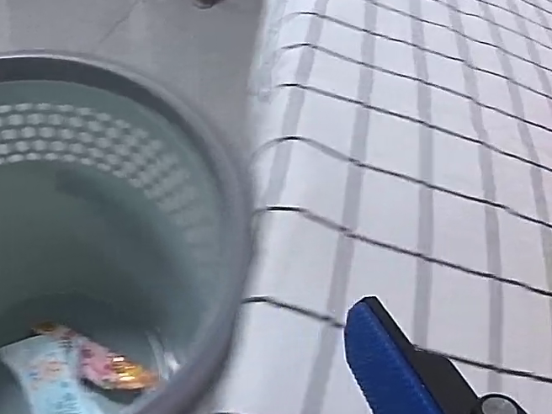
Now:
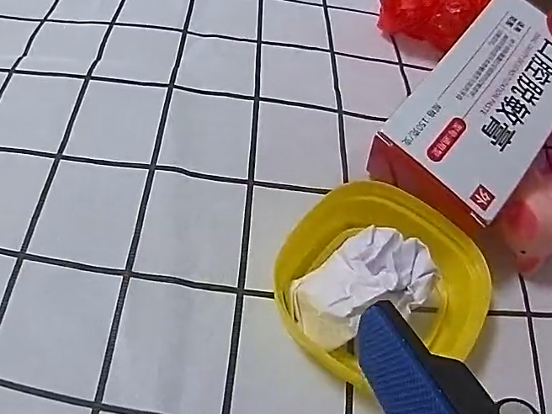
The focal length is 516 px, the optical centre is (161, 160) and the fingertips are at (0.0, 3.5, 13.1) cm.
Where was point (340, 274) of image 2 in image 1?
out of view
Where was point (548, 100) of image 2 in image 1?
out of view
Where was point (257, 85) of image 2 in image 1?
[532, 154]
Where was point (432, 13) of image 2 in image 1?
out of view
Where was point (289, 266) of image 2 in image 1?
out of view
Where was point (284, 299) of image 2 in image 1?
out of view
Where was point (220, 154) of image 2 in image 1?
[525, 201]
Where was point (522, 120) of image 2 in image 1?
out of view
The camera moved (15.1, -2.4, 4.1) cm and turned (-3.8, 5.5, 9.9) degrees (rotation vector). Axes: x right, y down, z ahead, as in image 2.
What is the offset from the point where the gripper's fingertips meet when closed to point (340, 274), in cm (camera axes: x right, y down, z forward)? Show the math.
In image 1: out of view, so can't triangulate
Depth: about 14.9 cm
Right of the camera: about 5.5 cm
Down from the camera: about 3.5 cm
From the fingertips = (right, down, depth) - fingertips = (5.5, 3.5, 14.9) - (0.0, 3.5, 13.1) = (5.5, 0.0, 1.8) cm
Is that point where the fingertips would close? no
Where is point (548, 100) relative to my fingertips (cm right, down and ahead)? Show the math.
In image 1: out of view, so can't triangulate
Depth: about 15.7 cm
Right of the camera: about 14.9 cm
Down from the camera: about -2.3 cm
From the fingertips = (right, down, depth) - fingertips = (14.9, -2.3, 15.7) - (0.0, 3.5, 13.1) = (14.9, -5.8, 2.6) cm
Is that point where the fingertips would close? no
